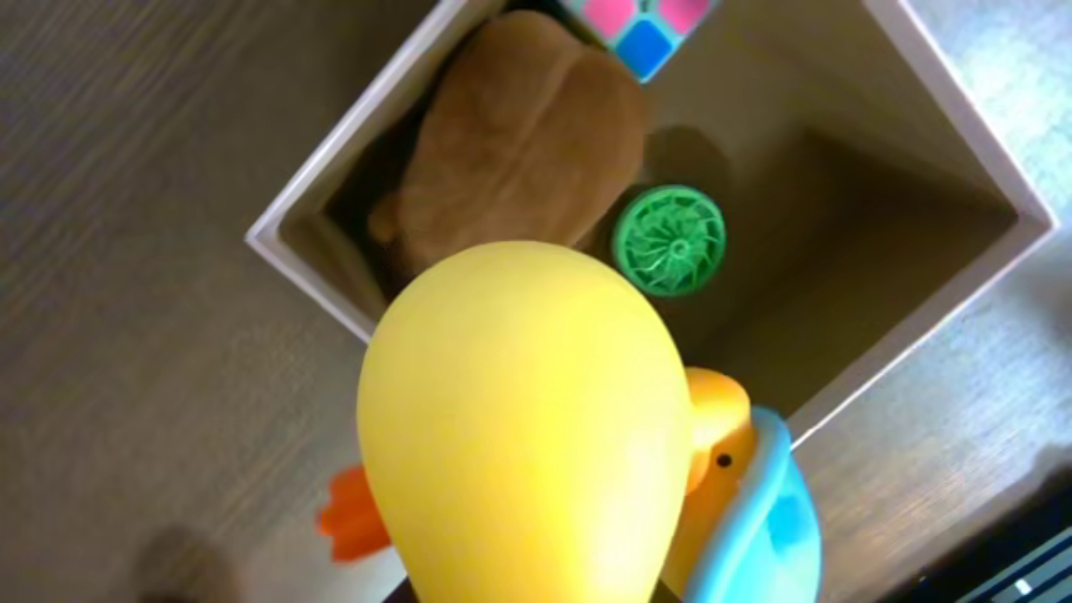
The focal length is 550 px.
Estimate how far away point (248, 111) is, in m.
0.255
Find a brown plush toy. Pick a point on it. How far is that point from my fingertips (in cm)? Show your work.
Where the fingertips would meet: at (532, 495), depth ≈ 9.5 cm
Brown plush toy: at (523, 168), depth ≈ 16.4 cm
Forward = object depth - fingertip depth = 16.4 - 9.5 = 6.9 cm
Right of the fingertips ≈ -0.3 cm
Down from the fingertips ≈ -7.4 cm
Straight-line distance = √(forward² + right² + down²) = √(6.9² + (-0.3)² + (-7.4)²) = 10.1 cm
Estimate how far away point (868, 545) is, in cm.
33.4
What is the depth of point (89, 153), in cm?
25.6
